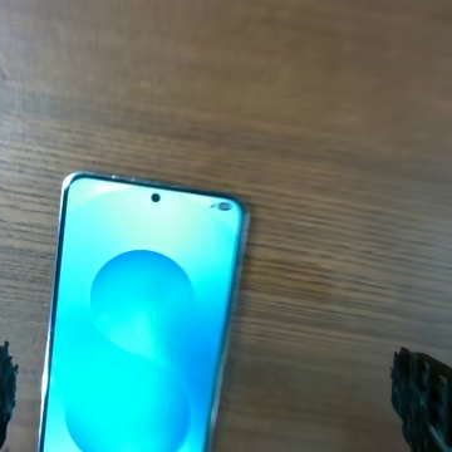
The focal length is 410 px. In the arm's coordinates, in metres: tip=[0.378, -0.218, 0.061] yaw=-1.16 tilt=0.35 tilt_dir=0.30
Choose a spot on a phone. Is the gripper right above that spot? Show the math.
Phone: pixel (151, 242)
Going straight down, the gripper lands at: (201, 293)
Gap right in the picture ≈ -0.020 m
Gap up in the picture ≈ 0.020 m
Picture right, in the arm's axes = (cos(yaw), sin(yaw)) = (cos(-1.16), sin(-1.16)) = (0.399, -0.917)
Picture up, in the arm's axes = (-sin(yaw), cos(yaw)) = (0.917, 0.399)
Move = gap right · picture right + gap up · picture up = -0.020 · (0.399, -0.917) + 0.020 · (0.917, 0.399) = (0.010, 0.026) m
Goal = tip + move = (0.378, -0.218) + (0.010, 0.026) = (0.388, -0.192) m
Distance to move = √(0.010² + 0.026²) = 0.028 m
Lined up (within 0.02 m)? 0.028 ≥ 0.02, so no
